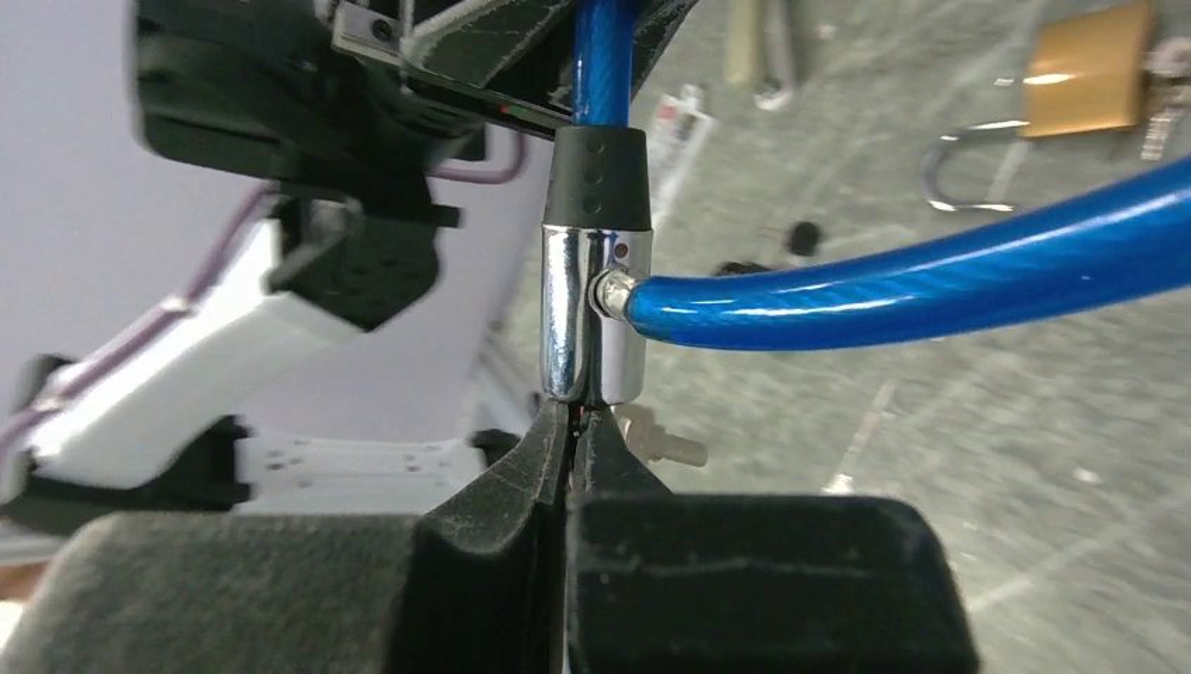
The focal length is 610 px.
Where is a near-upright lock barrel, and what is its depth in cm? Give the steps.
Position in the image: (597, 230)
Opposite edges: (542, 265), (649, 266)
Apparent span = √((649 - 542)² + (266 - 265)²) = 107 px
True span ≈ 2.3 cm
Depth = focal length × true span / apparent span = 610 × 2.3 / 107 = 13.1 cm
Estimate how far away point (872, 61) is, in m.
0.447
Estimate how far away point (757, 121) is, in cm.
52.6
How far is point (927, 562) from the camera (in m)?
0.032
